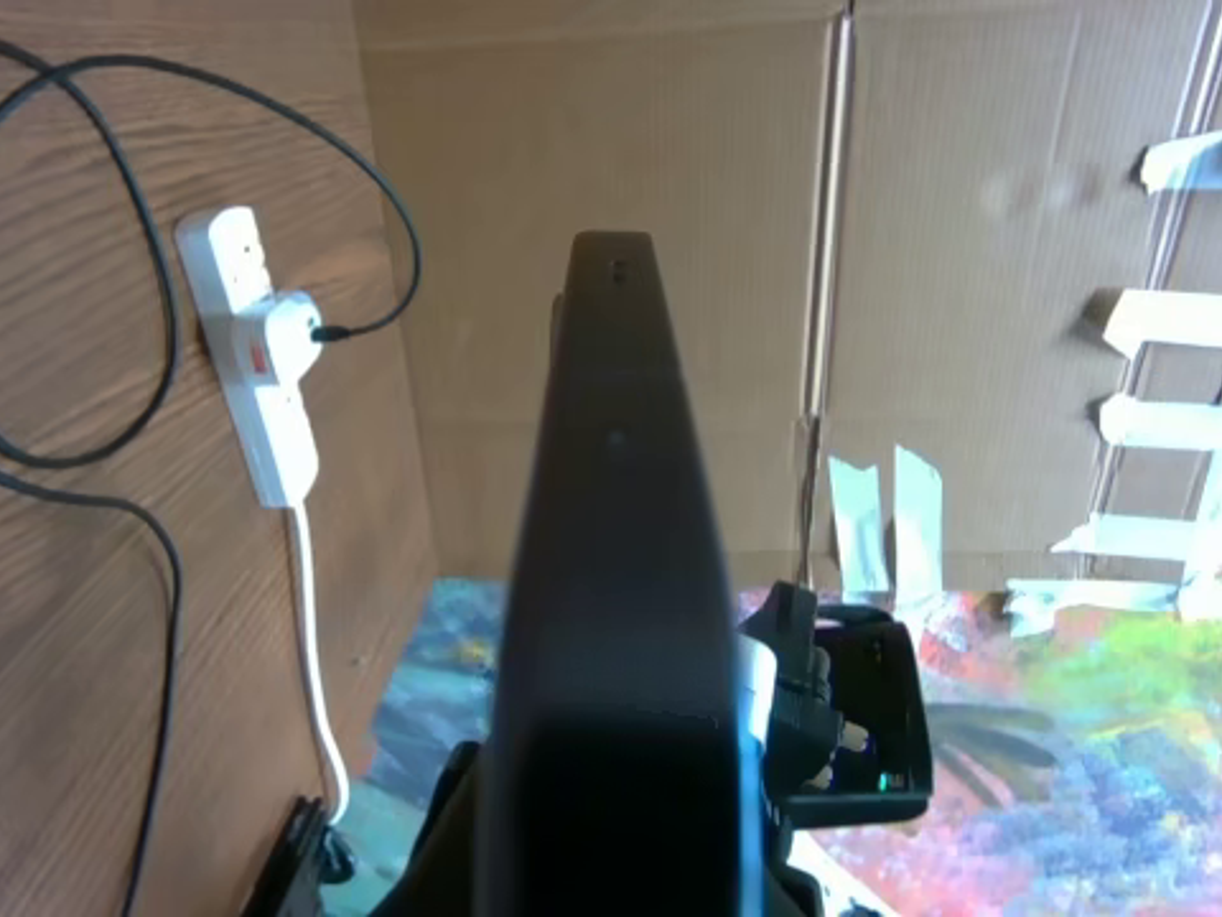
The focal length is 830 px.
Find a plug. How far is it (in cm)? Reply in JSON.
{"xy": [258, 319], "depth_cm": 49.5}
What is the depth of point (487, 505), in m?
0.973
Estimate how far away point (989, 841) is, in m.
1.121
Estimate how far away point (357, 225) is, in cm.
76.0
